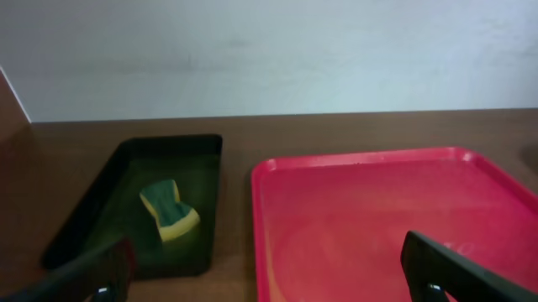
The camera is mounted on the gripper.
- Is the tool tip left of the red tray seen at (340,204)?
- yes
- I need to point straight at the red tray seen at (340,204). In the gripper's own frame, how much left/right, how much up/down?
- right by 4.3in, down by 7.2in
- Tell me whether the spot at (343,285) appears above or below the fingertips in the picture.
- below
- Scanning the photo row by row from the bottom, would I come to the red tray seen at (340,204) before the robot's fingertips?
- no
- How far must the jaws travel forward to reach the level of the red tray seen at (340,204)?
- ~10.6in
